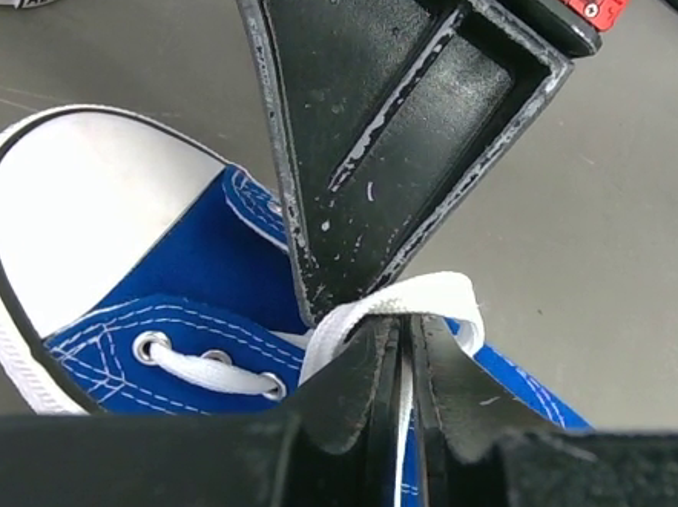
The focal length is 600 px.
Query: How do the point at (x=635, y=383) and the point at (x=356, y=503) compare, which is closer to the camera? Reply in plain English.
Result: The point at (x=356, y=503) is nearer.
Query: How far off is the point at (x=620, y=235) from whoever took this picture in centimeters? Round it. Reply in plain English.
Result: Roughly 28 cm from the viewpoint.
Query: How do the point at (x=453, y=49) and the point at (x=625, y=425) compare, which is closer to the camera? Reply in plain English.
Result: The point at (x=453, y=49) is in front.
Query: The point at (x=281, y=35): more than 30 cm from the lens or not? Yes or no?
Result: No
